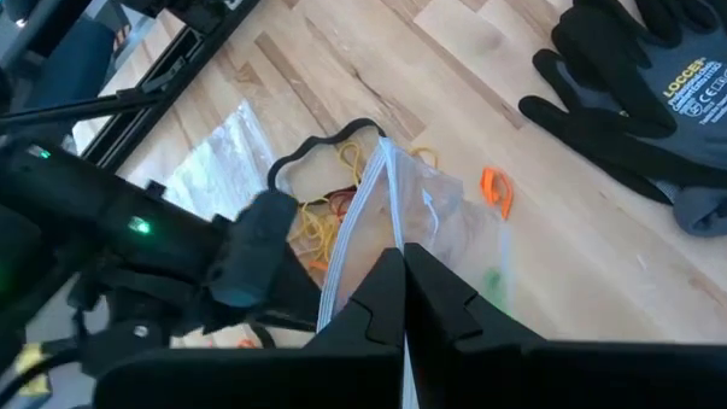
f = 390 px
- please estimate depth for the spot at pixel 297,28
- 49.1 cm.
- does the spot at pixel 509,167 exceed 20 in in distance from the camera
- Nope.
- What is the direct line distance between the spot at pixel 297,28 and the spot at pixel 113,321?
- 41.1 cm.
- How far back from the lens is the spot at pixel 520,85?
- 34.0 cm.
